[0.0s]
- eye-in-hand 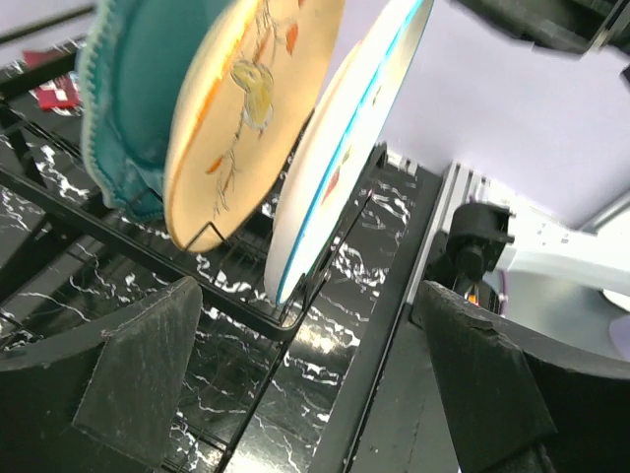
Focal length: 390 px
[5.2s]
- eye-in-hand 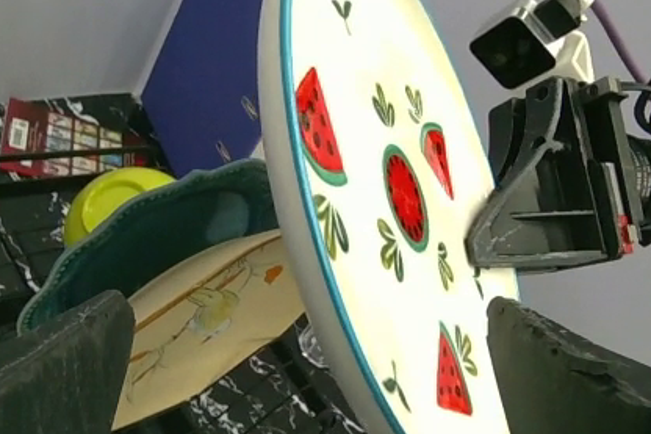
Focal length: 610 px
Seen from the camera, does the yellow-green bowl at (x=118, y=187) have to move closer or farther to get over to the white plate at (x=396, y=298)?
closer
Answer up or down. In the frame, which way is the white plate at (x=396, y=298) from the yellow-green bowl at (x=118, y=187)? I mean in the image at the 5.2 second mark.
down
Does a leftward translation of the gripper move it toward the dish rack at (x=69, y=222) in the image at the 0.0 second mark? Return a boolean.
true
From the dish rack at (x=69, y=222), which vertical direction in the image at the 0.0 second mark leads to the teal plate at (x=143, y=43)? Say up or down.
up
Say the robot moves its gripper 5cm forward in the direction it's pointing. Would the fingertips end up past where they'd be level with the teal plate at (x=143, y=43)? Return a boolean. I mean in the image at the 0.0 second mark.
false
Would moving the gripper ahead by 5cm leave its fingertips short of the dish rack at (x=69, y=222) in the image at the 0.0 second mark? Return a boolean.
true
